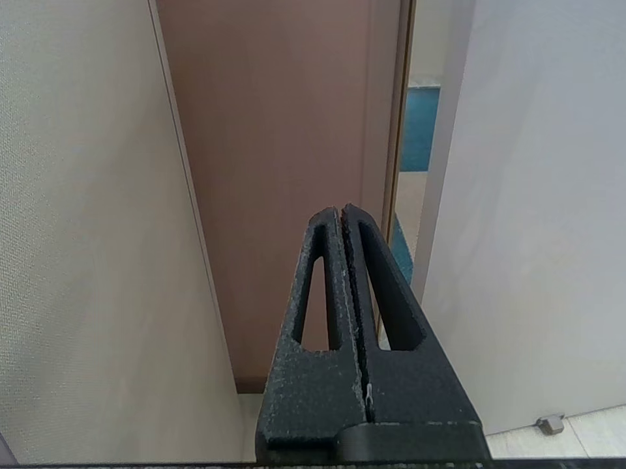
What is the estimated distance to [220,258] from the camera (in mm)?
778

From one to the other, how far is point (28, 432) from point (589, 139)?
609 millimetres

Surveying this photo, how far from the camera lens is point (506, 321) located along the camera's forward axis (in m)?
0.69

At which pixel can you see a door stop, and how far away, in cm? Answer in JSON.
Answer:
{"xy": [551, 425], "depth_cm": 81.3}

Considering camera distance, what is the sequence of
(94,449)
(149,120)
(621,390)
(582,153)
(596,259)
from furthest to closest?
(621,390) > (596,259) > (582,153) > (149,120) > (94,449)

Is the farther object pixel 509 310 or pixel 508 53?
pixel 509 310

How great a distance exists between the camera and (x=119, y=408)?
339mm

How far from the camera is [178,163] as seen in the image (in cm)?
53.7

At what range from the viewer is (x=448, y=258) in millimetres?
605

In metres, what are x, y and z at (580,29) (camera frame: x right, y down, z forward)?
(0.274, -0.211, 0.441)

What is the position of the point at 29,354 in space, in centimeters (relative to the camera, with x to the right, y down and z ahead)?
(-15.7, 6.6, 22.9)

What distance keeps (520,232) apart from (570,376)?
0.40 metres

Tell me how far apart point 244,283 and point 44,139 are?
58.9 cm

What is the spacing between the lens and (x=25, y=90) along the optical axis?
23.4 cm

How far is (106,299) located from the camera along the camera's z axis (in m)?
0.32

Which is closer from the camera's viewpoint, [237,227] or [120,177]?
[120,177]

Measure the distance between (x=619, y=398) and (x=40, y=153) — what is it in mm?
1079

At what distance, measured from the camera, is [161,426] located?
1.420 feet
